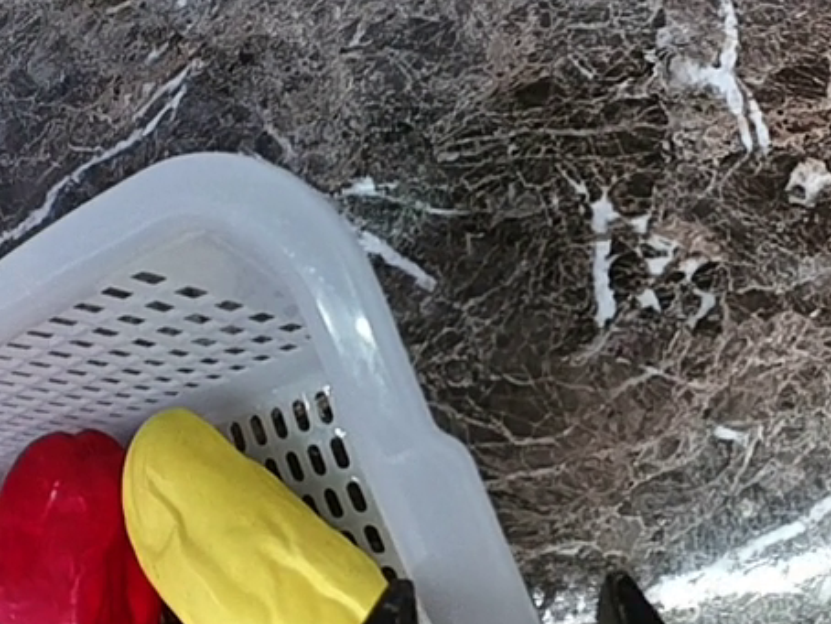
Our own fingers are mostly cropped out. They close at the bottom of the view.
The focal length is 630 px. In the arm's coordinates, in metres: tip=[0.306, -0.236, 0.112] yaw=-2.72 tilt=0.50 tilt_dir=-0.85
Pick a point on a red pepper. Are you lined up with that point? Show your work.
Red pepper: pixel (59, 579)
Where the gripper would land: (511, 602)
Error right in the image ≈ -0.159 m
Error up in the image ≈ -0.042 m (measured parallel to the ground, though from here the point appears above the landing spot)
Image right, in the arm's axes = (cos(yaw), sin(yaw)) = (cos(-2.72), sin(-2.72)) = (-0.912, -0.409)
Image up, in the arm's axes = (-sin(yaw), cos(yaw)) = (0.409, -0.912)
Move = error right × image right + error up × image up = -0.159 × (-0.912, -0.409) + (-0.042) × (0.409, -0.912) = (0.128, 0.103) m
New position = tip + move = (0.306, -0.236) + (0.128, 0.103) = (0.434, -0.133) m
Distance to move = √(0.128² + 0.103²) = 0.164 m
Lined up (within 0.02 m)? 0.164 ≥ 0.02, so no
